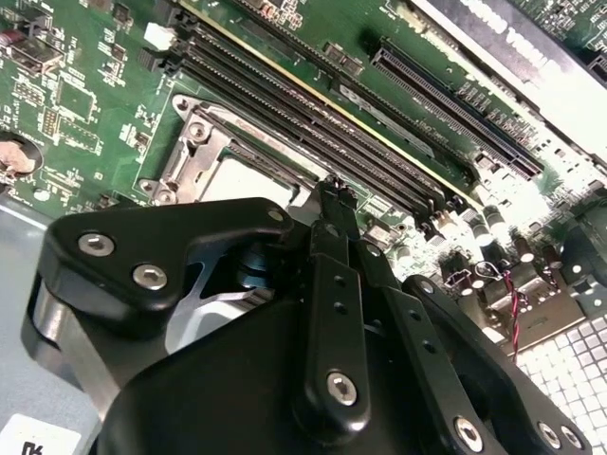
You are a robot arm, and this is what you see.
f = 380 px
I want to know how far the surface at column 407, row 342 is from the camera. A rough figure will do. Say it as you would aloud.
eight centimetres
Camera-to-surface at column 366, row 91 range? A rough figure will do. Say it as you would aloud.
sixteen centimetres
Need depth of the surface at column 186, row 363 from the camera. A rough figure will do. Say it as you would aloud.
six centimetres
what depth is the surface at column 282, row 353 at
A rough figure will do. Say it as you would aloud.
seven centimetres
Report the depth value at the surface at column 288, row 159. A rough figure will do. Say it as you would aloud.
eighteen centimetres
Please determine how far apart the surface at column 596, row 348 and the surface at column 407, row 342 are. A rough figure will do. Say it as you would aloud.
fourteen centimetres
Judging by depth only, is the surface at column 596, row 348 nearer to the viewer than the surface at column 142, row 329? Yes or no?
no
